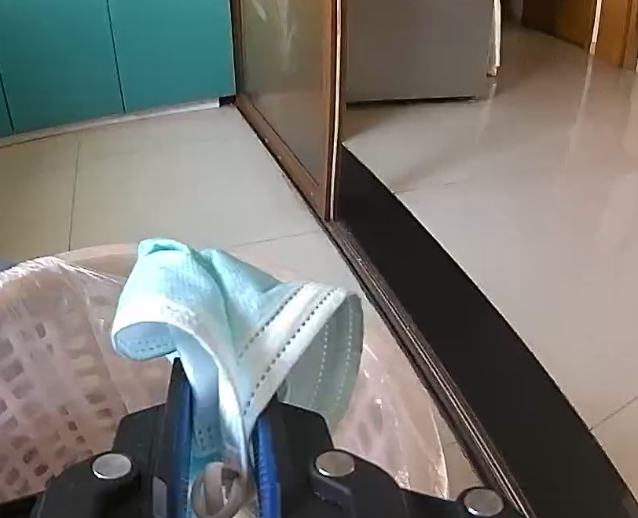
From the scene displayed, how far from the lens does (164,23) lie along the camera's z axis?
4.752ft

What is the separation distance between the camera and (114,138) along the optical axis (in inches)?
58.45

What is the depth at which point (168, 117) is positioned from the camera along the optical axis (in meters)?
1.638

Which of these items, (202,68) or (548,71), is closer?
(202,68)

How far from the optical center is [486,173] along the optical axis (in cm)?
145.6

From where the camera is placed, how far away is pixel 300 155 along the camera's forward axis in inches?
48.37

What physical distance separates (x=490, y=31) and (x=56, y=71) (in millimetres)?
1686

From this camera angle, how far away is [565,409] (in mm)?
736

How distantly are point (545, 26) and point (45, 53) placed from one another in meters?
4.163

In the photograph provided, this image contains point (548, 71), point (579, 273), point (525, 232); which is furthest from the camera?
point (548, 71)

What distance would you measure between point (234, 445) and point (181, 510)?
0.088 ft

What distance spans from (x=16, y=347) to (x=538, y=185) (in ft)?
4.986

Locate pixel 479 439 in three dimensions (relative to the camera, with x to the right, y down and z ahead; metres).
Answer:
(0.260, 0.276, 0.693)

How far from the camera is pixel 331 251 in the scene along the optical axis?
3.541 feet

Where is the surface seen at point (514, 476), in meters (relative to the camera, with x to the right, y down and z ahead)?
(0.307, 0.321, 0.636)

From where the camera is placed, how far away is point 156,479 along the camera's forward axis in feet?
0.244

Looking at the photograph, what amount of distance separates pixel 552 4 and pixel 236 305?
15.566 ft

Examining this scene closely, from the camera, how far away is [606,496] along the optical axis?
0.595 metres

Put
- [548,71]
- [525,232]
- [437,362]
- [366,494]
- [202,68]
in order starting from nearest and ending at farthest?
1. [366,494]
2. [437,362]
3. [525,232]
4. [202,68]
5. [548,71]

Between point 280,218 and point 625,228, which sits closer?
point 280,218

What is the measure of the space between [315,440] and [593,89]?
10.112 ft

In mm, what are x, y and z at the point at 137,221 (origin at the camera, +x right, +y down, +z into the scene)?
(-448, -94, 1138)

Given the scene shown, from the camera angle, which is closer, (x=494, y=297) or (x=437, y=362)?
(x=437, y=362)
